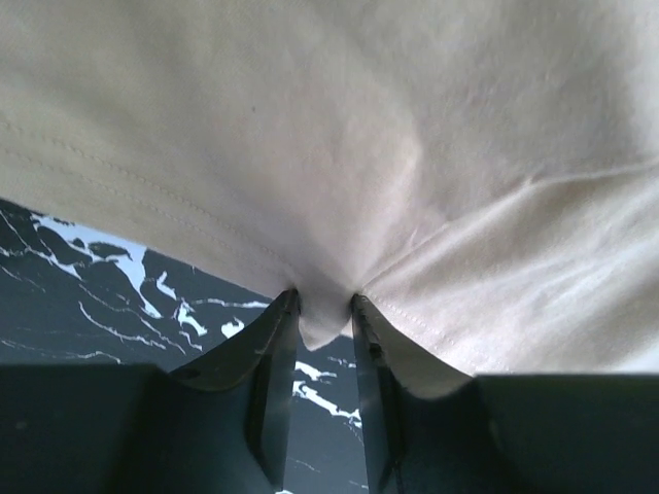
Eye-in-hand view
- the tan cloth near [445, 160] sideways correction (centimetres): 3.5 right
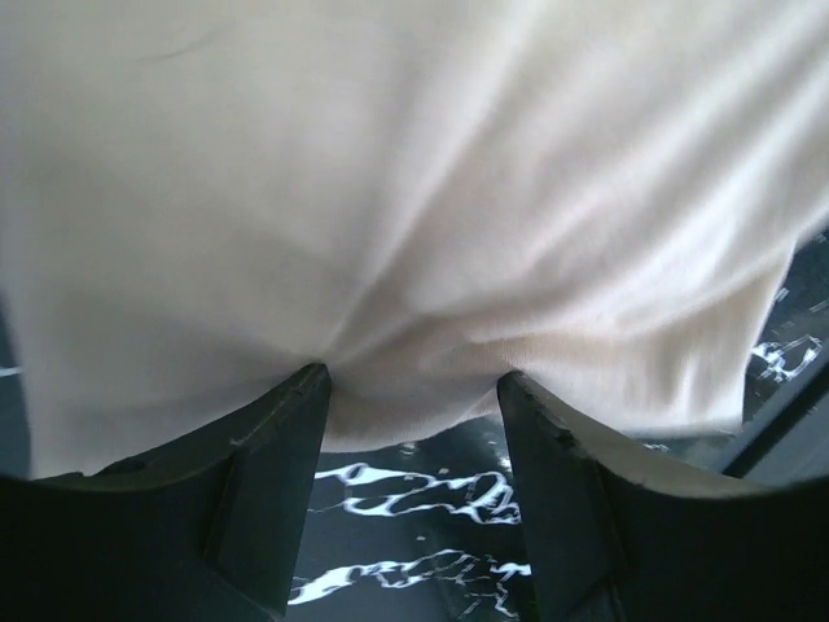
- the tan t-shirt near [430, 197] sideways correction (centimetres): 0.6 right
